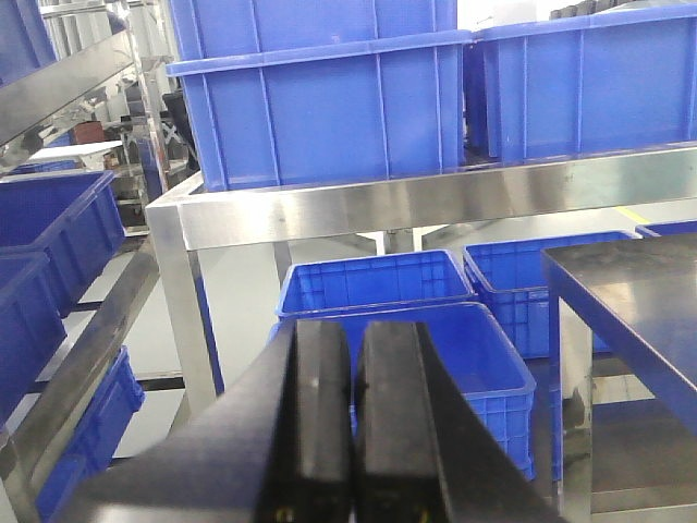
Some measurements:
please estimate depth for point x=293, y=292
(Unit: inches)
50.4 in.
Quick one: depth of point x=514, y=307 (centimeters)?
Maybe 110.3 cm.
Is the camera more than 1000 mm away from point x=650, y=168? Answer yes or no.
no
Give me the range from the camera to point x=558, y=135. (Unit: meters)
Roughly 0.656 m from the viewpoint.
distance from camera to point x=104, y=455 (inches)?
Roughly 44.4 in.
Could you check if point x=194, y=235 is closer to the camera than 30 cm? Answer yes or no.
no
